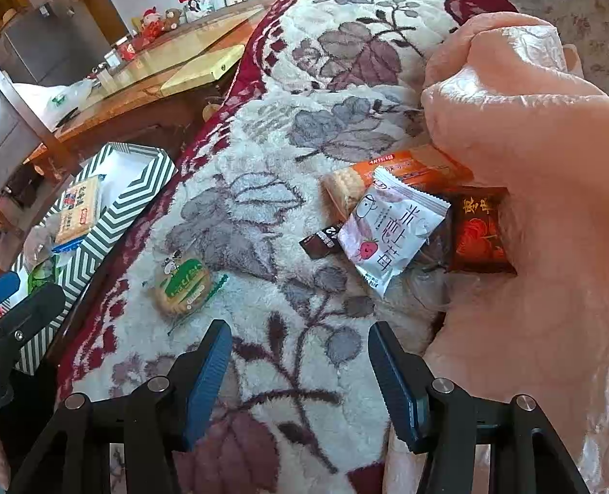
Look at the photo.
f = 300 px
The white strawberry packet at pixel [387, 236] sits 7.4 inches from the camera.
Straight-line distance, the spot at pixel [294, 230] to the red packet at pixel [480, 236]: 5.8 inches.
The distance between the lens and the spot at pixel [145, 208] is 13.4 inches.
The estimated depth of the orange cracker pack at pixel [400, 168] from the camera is 9.4 inches.
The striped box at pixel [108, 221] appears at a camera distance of 10.9 inches.
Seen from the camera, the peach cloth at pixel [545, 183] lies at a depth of 5.3 inches.
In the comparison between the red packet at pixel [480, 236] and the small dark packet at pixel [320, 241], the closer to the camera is the red packet.
